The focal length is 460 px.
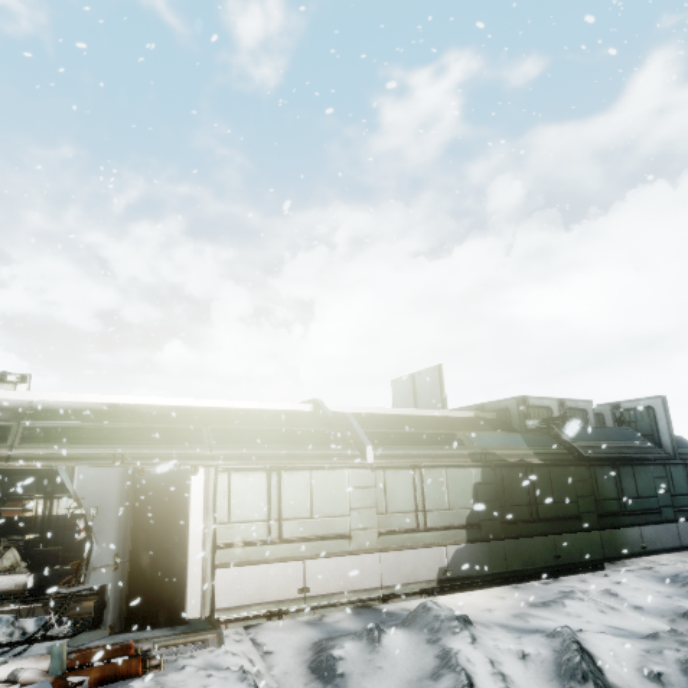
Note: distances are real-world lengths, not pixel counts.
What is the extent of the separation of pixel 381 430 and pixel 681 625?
6.98 metres

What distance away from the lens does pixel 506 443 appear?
13723 millimetres

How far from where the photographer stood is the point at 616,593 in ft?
35.8

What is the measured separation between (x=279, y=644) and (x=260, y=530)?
77.4 inches

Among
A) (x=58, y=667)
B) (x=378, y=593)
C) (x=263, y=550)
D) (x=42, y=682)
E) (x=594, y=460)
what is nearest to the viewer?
(x=42, y=682)

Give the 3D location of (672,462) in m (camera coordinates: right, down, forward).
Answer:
(10.47, 3.92, 15.87)

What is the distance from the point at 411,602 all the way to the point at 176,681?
5.79m

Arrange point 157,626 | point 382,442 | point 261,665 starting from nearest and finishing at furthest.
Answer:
point 261,665 → point 157,626 → point 382,442

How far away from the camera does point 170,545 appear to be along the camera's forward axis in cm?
808

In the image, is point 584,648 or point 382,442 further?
point 382,442

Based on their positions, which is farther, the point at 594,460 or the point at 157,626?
the point at 594,460

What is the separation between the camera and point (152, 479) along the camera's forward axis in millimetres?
8226

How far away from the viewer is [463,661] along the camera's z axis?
6.59 metres

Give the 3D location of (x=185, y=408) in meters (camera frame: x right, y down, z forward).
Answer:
(-4.09, 1.73, 11.38)

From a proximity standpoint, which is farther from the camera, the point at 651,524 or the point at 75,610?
the point at 651,524

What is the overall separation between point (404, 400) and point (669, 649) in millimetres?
14629

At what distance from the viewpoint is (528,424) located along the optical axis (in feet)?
52.7

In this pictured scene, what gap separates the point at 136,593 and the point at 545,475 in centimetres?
1056

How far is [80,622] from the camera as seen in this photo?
7.59m

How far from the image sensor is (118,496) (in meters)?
7.62

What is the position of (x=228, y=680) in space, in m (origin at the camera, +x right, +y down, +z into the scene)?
(-1.47, 4.28, 5.54)

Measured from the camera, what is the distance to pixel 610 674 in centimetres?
683

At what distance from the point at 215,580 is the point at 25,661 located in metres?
3.09
